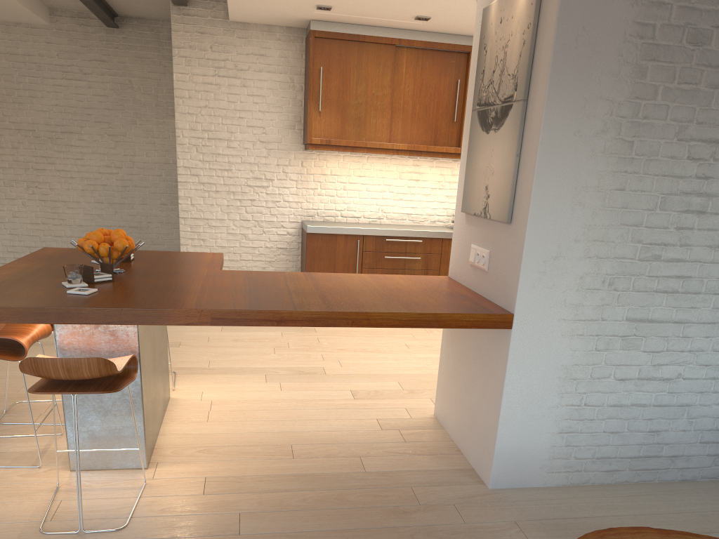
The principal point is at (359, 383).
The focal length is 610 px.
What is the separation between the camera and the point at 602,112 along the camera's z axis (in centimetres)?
259

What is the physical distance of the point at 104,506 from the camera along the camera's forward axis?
2787 millimetres

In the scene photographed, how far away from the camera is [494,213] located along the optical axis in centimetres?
299

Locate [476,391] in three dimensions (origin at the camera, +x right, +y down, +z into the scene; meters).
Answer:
(0.63, 0.04, 3.31)

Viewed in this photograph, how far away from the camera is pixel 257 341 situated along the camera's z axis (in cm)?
546

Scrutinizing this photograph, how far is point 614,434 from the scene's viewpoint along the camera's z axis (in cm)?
316

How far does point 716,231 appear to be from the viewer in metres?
2.87

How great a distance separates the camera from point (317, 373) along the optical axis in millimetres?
4715

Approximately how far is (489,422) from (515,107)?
1.49 m

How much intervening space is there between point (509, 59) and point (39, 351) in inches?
157

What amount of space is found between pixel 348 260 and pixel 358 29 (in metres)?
2.20

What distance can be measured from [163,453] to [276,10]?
441 cm

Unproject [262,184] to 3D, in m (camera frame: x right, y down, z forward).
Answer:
(-1.06, -2.16, 6.66)

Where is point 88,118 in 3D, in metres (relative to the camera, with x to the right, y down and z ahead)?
(-3.33, -3.26, 7.52)

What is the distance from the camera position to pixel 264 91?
6.36 metres

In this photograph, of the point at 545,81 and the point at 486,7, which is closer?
the point at 545,81

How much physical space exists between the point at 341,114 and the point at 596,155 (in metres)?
4.10

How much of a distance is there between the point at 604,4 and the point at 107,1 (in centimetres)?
612

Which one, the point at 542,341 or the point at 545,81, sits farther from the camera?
the point at 542,341

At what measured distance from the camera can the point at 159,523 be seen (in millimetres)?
2685

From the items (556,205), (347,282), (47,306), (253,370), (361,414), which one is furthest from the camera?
(253,370)

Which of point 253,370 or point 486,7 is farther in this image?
point 253,370

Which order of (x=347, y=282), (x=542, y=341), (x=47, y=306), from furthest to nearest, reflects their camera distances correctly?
1. (x=347, y=282)
2. (x=542, y=341)
3. (x=47, y=306)
